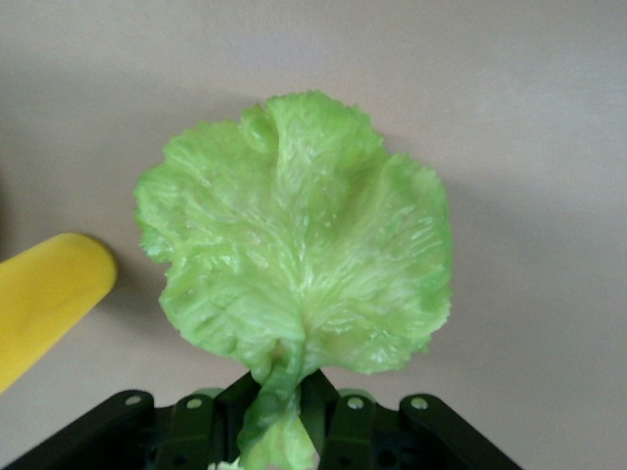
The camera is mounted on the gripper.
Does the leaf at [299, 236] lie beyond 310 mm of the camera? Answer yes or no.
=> no
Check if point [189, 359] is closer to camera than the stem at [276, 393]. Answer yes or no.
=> no
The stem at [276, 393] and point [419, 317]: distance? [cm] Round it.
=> 6
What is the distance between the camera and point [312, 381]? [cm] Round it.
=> 13
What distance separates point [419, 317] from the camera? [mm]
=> 138
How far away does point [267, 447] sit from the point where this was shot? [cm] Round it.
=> 13
